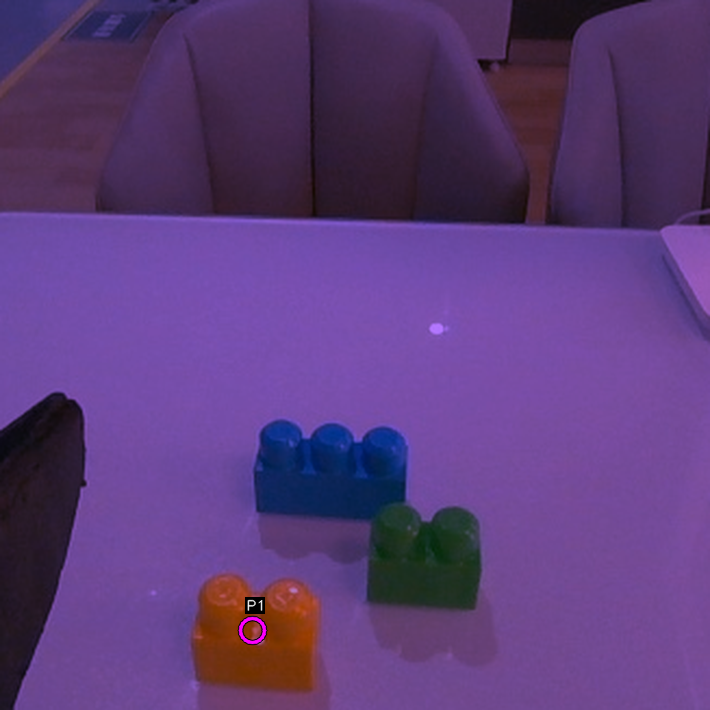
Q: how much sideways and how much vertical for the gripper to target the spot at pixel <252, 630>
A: left 59 millimetres, then down 308 millimetres
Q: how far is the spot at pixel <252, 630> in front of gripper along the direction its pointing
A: approximately 198 millimetres
